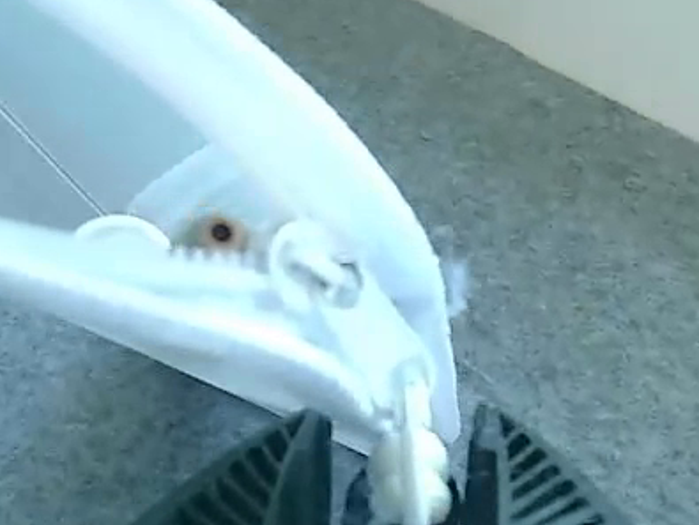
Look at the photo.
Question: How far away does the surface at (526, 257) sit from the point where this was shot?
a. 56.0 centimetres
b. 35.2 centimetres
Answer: b.

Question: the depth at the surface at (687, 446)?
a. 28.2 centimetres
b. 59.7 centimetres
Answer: a.

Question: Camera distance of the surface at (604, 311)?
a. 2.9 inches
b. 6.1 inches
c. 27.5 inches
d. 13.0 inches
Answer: d.

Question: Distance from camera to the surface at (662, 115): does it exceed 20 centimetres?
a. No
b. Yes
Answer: b.

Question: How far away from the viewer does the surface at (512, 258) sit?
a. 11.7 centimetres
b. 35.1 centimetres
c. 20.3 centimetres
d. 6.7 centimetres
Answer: b.

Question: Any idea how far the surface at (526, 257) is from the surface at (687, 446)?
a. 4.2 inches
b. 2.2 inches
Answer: a.

